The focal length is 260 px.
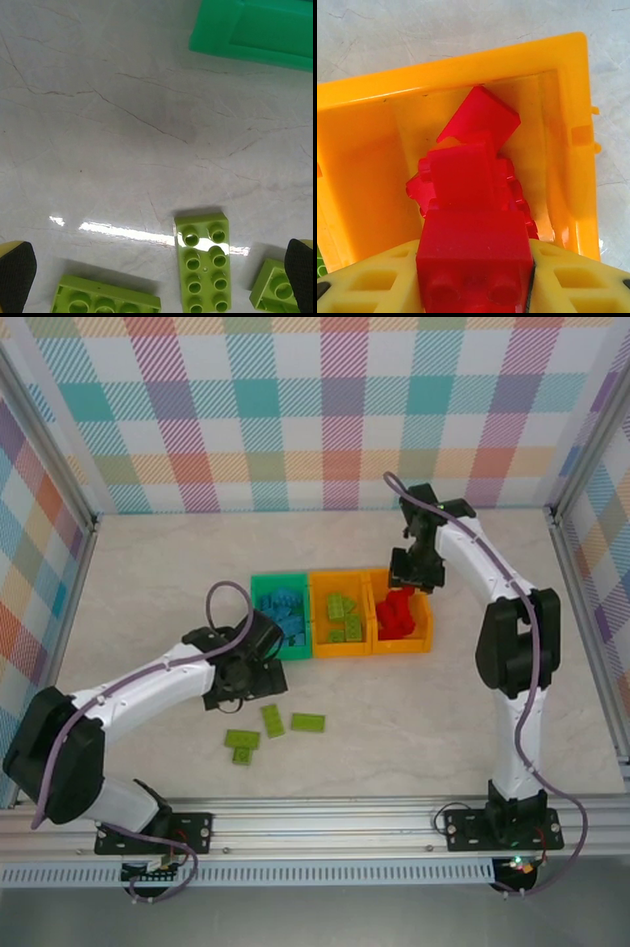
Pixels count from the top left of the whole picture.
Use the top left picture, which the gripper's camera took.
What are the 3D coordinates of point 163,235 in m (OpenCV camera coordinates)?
(0.004, 0.050, 0.161)

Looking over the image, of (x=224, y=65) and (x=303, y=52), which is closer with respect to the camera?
(x=303, y=52)

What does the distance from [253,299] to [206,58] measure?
0.15 meters

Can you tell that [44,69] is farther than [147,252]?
No

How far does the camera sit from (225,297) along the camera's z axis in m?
0.16

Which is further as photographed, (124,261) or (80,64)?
(124,261)

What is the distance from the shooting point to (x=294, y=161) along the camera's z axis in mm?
157

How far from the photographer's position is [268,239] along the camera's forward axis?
16.6 centimetres

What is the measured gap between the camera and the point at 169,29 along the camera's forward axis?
139mm

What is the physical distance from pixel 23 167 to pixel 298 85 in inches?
6.56

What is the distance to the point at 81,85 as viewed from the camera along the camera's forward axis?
0.14 m

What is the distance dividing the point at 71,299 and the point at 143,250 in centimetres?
5.2

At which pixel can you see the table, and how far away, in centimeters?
[84, 131], 14.6 centimeters

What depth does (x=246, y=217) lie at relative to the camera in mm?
162

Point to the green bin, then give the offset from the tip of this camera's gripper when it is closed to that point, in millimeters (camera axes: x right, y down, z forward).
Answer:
(279,32), offset (50, -87, 12)

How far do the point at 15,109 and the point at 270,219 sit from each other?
0.17 metres

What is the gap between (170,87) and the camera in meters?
0.14

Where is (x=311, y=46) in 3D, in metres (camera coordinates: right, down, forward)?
(0.067, -0.048, 0.109)

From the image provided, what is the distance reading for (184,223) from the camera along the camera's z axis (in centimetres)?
15.2
